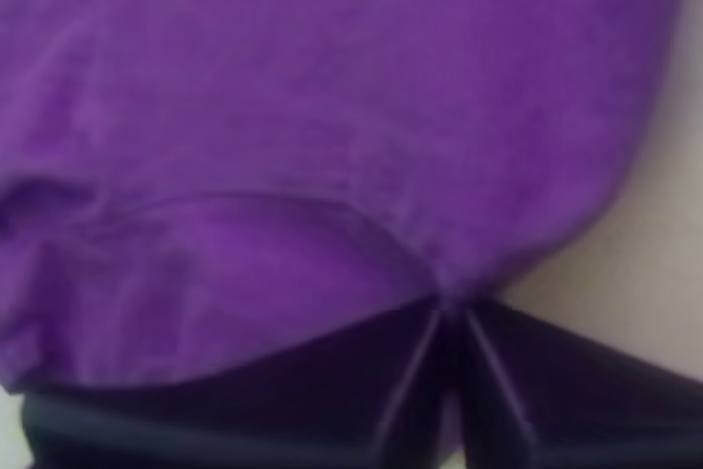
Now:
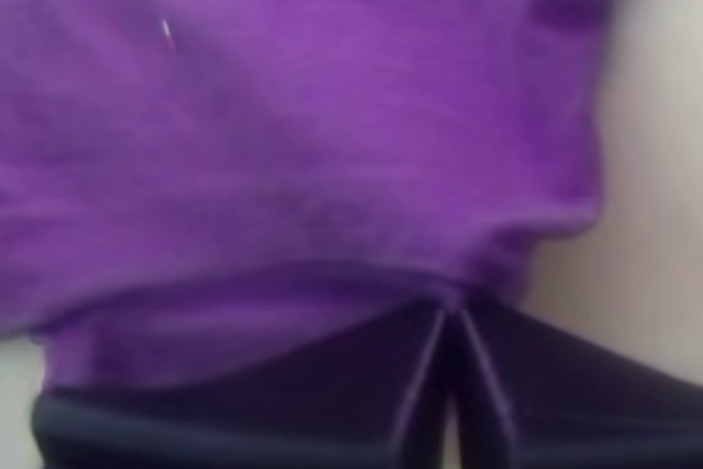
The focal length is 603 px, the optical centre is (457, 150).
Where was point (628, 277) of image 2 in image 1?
out of view
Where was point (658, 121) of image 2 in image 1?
out of view
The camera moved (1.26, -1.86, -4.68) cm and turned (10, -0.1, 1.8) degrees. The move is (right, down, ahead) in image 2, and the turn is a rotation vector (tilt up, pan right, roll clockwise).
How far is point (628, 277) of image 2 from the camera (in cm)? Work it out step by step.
Match in image 1: out of view, so can't triangulate
Depth ≈ 14.7 cm
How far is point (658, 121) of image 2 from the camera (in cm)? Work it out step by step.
Match in image 1: out of view, so can't triangulate
Depth ≈ 14.8 cm
